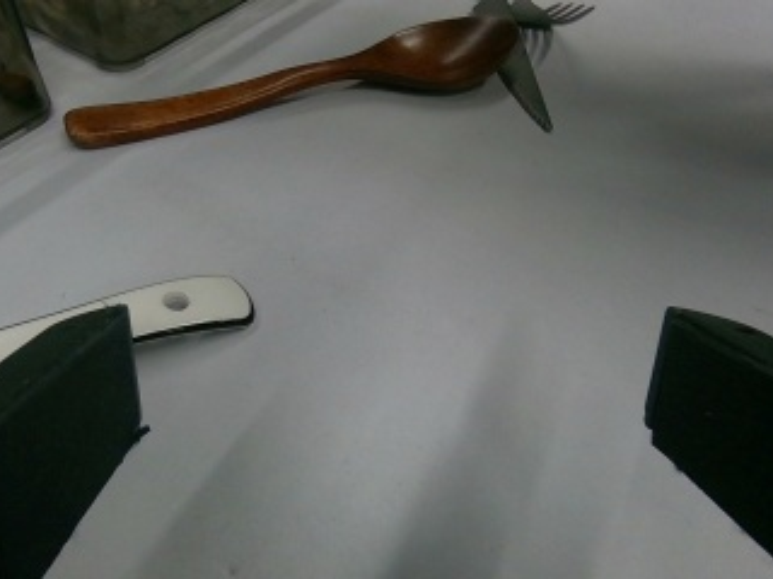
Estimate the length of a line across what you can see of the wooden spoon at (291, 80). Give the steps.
True span: about 17.3 cm
Edge pixels: (66, 116), (512, 45)
Apparent span = sqrt((512 - 66)^2 + (116 - 45)^2) = 452 px
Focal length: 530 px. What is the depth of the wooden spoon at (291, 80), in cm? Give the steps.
Depth = focal length * true span / apparent span = 530 * 17.3 / 452 = 20.3 cm
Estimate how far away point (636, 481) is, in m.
0.128
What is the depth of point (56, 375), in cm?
6.6
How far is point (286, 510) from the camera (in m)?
0.114
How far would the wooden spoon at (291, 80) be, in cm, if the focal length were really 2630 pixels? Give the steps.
Depth = focal length * true span / apparent span = 2630 * 17.3 / 452 = 100.7 cm
